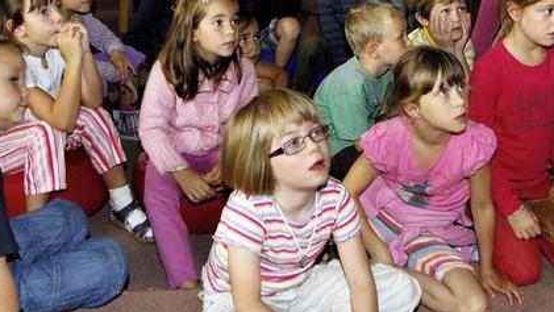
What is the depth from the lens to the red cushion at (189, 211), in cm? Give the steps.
Edge pixels: (131, 178), (219, 216)
Actual size parallel to the image plane ≈ 30.8 cm
Size in the image = sqrt((219 - 131)^2 + (216 - 178)^2) = 96 px
Focal length ≈ 780 px
Distance from the camera = focal length * actual size / size in the image = 780 * 30.8 / 96 = 250.2 cm
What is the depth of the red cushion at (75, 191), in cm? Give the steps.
Edge pixels: (3, 185), (105, 185)
Actual size parallel to the image plane ≈ 34.1 cm
Size in the image = 105 - 3 = 102 px
Distance from the camera = focal length * actual size / size in the image = 780 * 34.1 / 102 = 260.8 cm
